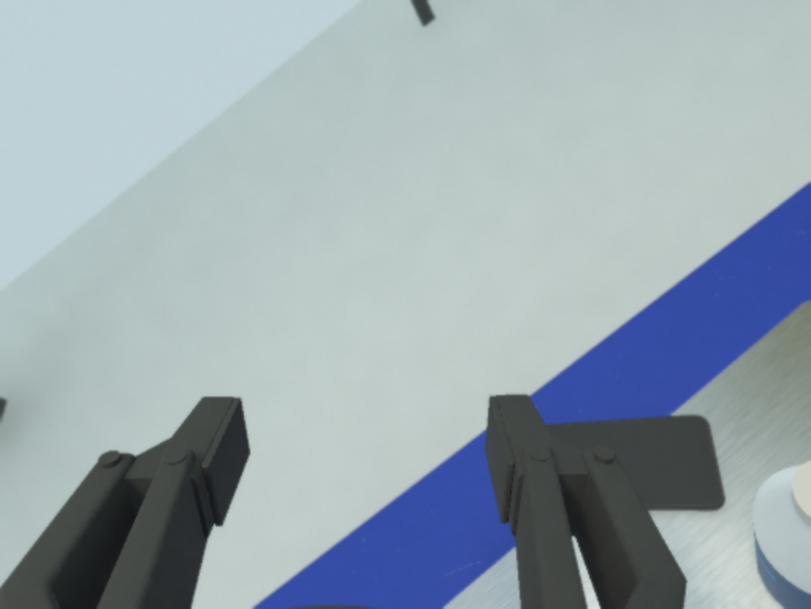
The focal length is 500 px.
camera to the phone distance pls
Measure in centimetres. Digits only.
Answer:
38.0
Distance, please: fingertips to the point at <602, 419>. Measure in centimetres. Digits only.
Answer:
34.0
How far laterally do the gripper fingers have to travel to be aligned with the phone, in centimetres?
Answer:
20.3 to the right
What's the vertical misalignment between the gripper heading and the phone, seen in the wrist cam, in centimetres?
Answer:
17.3 down
